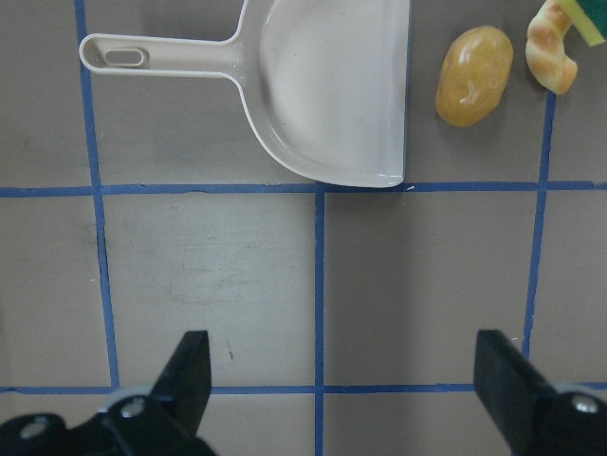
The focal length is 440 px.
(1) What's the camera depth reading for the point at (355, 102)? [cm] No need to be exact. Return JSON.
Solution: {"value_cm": 46}
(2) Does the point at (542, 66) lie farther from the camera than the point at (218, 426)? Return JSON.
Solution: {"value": false}
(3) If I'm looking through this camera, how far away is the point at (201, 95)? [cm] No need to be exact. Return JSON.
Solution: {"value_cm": 46}
